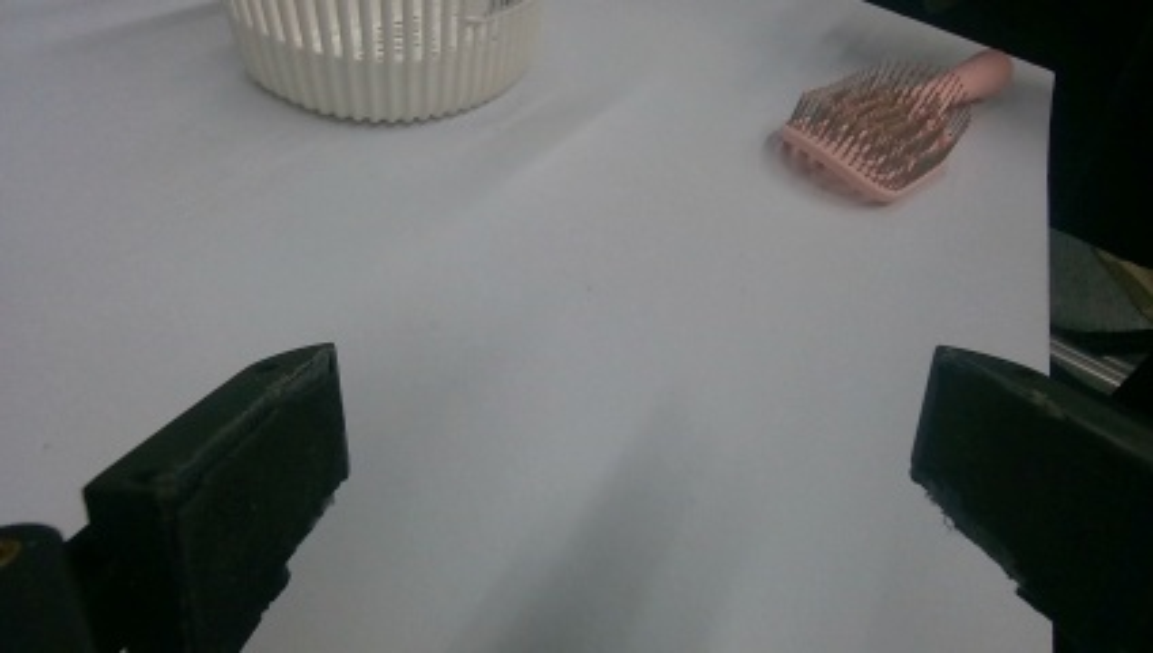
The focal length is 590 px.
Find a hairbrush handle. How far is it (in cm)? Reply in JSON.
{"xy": [983, 74], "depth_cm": 38.1}
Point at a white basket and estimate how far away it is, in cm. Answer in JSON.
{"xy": [450, 47], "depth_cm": 24.7}
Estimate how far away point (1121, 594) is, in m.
0.060
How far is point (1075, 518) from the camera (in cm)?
6.3
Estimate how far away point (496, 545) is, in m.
0.157
